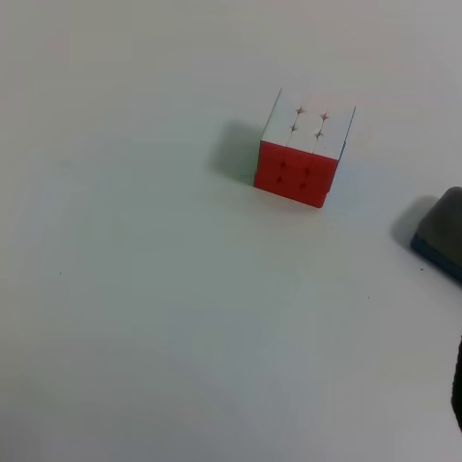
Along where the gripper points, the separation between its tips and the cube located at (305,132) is 304 mm.
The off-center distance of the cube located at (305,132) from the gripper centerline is 76 mm right.
